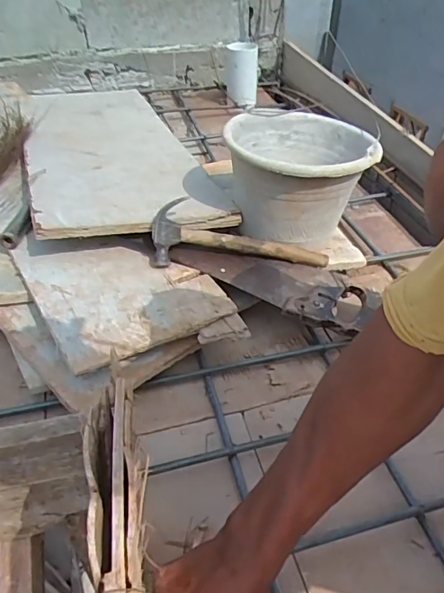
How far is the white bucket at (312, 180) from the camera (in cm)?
75.4
